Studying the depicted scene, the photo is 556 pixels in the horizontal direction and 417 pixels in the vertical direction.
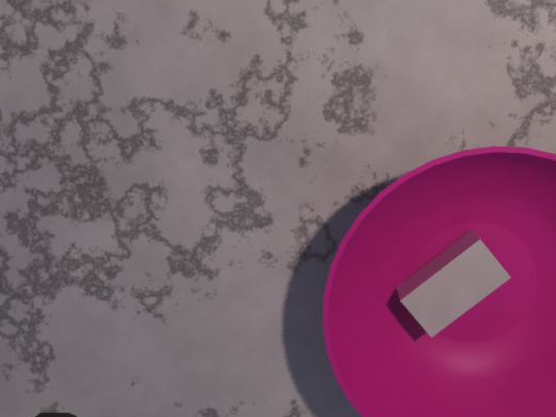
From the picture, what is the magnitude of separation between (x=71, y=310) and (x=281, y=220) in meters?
0.141

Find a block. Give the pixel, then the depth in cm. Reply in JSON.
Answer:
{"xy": [451, 283], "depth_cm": 40.6}

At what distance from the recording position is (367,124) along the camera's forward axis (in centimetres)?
41.9

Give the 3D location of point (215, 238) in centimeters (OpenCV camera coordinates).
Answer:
(-3.7, 1.8, 44.0)

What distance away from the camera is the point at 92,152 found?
1.423ft

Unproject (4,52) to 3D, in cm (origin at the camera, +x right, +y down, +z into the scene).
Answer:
(-15.3, -8.7, 42.5)

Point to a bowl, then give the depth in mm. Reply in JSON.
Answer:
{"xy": [518, 338], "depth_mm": 435}

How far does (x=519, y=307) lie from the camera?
43.3 cm

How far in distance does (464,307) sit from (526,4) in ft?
0.568

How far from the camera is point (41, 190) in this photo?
0.441 metres

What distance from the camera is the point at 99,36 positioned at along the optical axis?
0.419 m

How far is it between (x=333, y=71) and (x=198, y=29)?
3.10 inches

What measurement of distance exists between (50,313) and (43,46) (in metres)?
0.160

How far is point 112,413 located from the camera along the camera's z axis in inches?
18.49

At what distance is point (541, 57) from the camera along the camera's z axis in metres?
0.404

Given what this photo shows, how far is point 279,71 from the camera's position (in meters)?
0.416
